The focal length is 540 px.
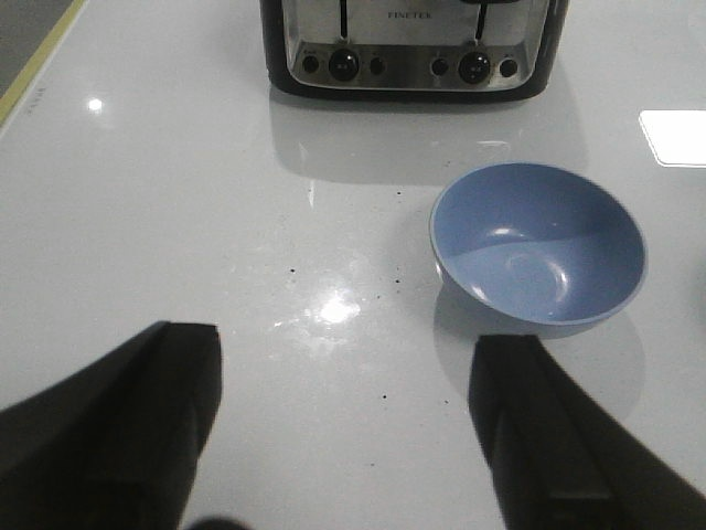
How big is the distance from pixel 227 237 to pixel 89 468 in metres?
0.35

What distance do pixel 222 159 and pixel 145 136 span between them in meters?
0.08

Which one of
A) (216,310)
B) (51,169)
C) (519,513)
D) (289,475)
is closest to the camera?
(519,513)

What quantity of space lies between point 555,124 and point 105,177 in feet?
1.32

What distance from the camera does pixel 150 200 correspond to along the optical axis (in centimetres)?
44.7

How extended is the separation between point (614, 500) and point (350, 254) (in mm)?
342

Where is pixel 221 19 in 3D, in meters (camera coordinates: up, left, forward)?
(0.255, 0.153, 0.629)

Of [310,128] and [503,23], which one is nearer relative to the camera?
[503,23]

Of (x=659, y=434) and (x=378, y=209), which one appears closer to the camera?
(x=659, y=434)

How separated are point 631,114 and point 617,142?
0.151 feet

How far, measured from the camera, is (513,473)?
0.08 m

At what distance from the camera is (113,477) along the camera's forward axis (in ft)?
0.24

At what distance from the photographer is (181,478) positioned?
0.284ft

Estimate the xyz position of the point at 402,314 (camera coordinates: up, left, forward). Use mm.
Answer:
(-51, -33, 376)

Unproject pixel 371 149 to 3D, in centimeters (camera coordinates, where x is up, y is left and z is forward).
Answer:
(8.1, -1.5, 48.3)

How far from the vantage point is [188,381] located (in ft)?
0.30

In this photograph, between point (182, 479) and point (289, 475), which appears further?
point (289, 475)

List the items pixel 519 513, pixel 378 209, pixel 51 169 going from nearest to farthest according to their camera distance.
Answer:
pixel 519 513, pixel 378 209, pixel 51 169

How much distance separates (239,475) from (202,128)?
31.6cm

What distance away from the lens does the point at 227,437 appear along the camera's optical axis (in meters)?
0.32

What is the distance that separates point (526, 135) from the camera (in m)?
0.49

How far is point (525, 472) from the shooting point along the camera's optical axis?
78mm

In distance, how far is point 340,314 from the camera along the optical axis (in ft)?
1.23
